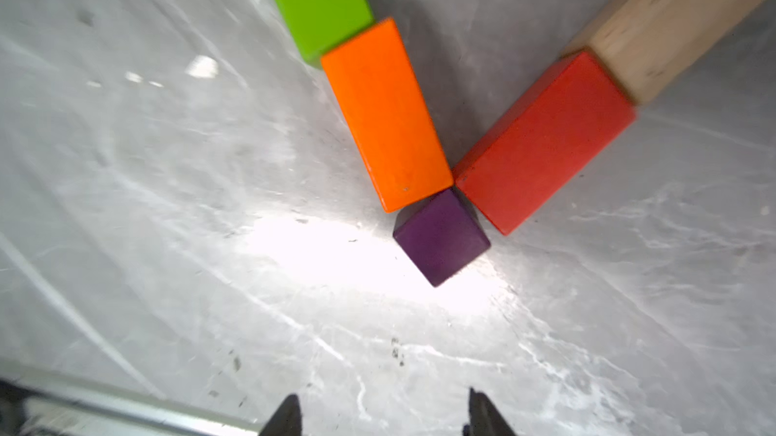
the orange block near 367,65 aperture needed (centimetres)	3
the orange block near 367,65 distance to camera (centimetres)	12
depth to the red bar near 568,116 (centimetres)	11
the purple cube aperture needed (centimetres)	3
